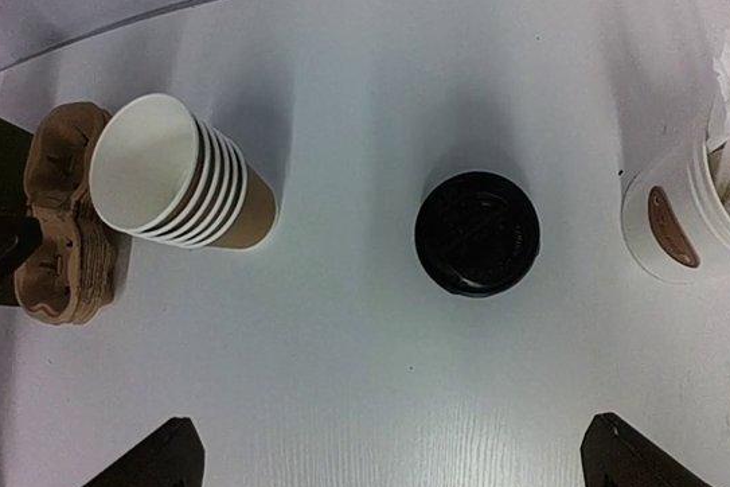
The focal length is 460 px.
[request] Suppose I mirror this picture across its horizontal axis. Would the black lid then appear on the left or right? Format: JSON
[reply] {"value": "right"}
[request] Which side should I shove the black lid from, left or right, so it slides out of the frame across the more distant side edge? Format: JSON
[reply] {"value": "right"}
